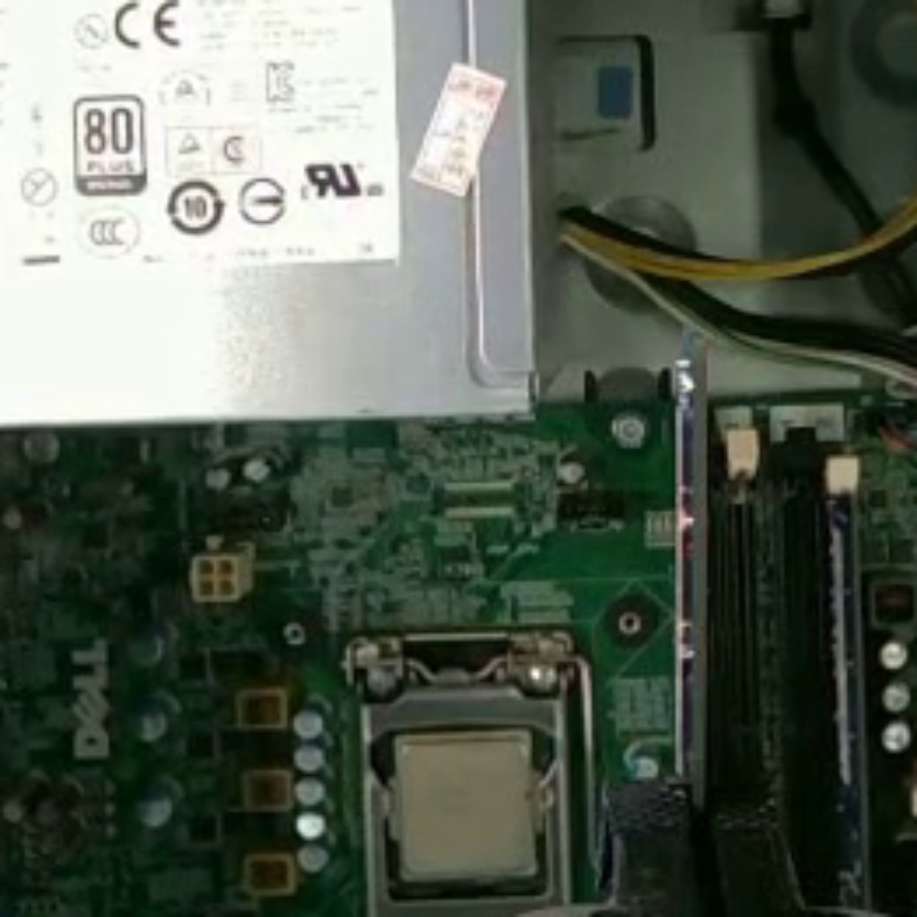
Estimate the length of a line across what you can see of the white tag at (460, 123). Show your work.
Physical size ≈ 1.5 cm
Opposite edges: (438, 190), (478, 71)
Size in pixels = √((478 − 438)² + (190 − 71)²) = 126 px
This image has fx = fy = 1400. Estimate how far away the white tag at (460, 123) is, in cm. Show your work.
Depth = focal length × physical size / size in pixels = 1400 × 1.5 / 126 = 16.7 cm
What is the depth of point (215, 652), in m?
0.309
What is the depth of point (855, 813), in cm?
29.7
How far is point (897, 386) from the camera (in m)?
0.310
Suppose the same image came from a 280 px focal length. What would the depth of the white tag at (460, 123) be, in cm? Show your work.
Depth = focal length × physical size / size in pixels = 280 × 1.5 / 126 = 3.3 cm
